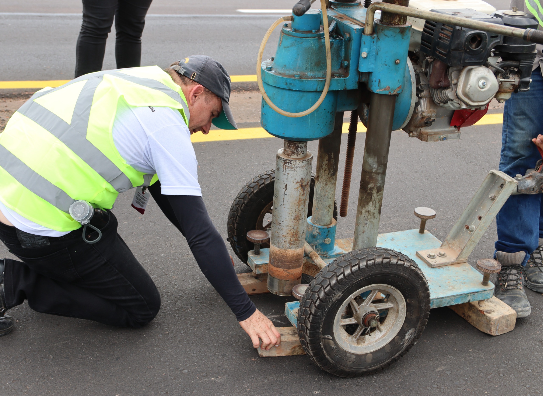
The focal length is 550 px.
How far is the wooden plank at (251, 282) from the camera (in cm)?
260.7
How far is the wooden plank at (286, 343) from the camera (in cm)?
220.1
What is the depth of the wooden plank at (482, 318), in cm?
240.2
